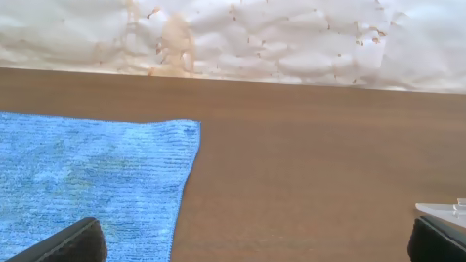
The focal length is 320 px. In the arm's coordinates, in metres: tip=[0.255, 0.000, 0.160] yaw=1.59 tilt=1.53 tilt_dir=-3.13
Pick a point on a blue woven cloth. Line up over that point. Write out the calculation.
Blue woven cloth: pixel (42, 171)
Going straight down, the gripper lands: below the picture
Gap right in the picture: about -0.233 m
Gap up in the picture: about 0.199 m
Picture right, in the arm's axes = (cos(yaw), sin(yaw)) = (cos(1.59), sin(1.59)) = (-0.019, 1.000)
Picture up, in the arm's axes = (-sin(yaw), cos(yaw)) = (-1.000, -0.019)
Move = gap right * picture right + gap up * picture up = -0.233 * (-0.019, 1.000) + 0.199 * (-1.000, -0.019) = (-0.195, -0.237) m
New position = tip + move = (0.255, 0.000) + (-0.195, -0.237) = (0.060, -0.237) m
Distance to move = sqrt((-0.195)^2 + (-0.237)^2) = 0.307 m
Lined up to begin with (within 0.02 m)? 0.307 >= 0.02, so no
